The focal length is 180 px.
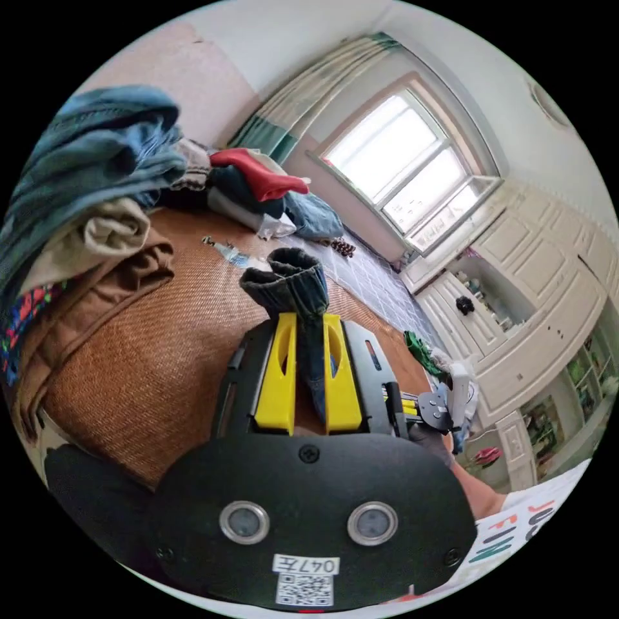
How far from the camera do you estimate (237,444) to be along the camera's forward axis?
47mm

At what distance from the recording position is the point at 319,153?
1.780 meters

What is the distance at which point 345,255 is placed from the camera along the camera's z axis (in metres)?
1.362

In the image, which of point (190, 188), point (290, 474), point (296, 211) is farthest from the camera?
point (296, 211)

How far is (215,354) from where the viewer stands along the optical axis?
10.61 inches

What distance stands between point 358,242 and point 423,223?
1.305 meters

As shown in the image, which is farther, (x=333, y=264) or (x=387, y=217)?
(x=387, y=217)

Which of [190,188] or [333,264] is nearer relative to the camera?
[190,188]

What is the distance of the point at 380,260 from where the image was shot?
262.6cm

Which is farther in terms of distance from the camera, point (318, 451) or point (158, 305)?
point (158, 305)

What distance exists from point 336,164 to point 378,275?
1864mm

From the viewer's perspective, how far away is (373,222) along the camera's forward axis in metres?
2.387

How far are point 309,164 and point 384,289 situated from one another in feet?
5.974

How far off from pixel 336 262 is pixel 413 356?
77.3 centimetres

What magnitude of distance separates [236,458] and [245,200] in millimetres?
661

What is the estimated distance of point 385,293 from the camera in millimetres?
1563

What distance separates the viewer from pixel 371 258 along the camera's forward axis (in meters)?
2.230

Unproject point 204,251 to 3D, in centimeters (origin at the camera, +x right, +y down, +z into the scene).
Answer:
(-26.3, -15.5, 38.5)

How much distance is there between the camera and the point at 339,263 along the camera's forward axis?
1.130m

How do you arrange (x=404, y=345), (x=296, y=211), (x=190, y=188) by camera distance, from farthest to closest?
1. (x=404, y=345)
2. (x=296, y=211)
3. (x=190, y=188)

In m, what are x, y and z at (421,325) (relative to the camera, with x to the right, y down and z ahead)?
(1.233, 0.128, 1.812)

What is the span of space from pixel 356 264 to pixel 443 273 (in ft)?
4.990

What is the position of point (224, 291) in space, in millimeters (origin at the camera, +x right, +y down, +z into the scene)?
(-187, -49, 365)
